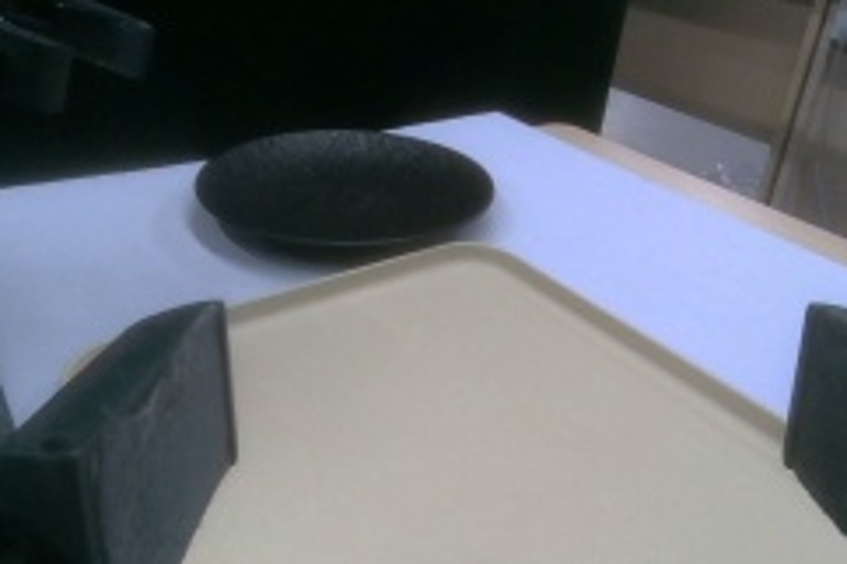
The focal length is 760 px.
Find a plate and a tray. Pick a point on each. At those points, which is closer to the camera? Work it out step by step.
Plate: at (344, 187), depth ≈ 57.7 cm
Tray: at (488, 464), depth ≈ 33.4 cm
Compare the depths: 33.4 < 57.7
Closer to the camera: tray
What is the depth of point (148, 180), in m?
0.567
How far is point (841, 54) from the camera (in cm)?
107.2
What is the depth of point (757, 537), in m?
0.308
